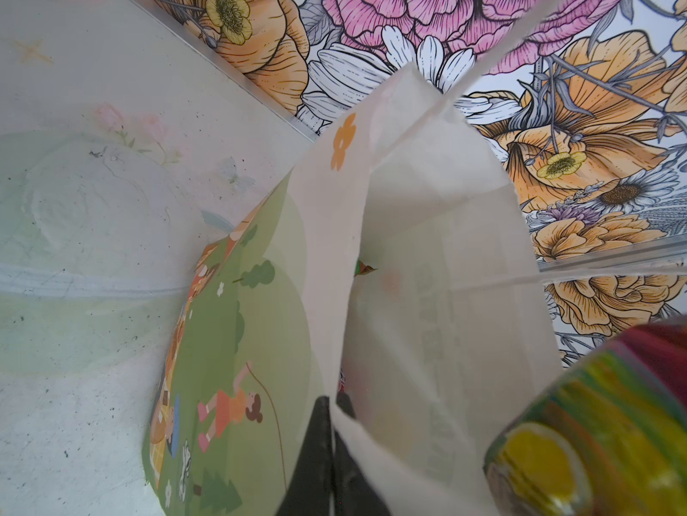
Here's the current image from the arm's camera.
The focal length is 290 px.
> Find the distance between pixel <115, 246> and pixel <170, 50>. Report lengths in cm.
23.3 cm.
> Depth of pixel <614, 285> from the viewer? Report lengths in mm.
676 mm.
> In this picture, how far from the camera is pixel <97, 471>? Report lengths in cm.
21.6 cm.
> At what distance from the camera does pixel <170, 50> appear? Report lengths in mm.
328 mm.
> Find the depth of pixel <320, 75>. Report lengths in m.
0.403 m.
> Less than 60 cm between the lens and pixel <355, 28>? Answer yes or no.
Yes.
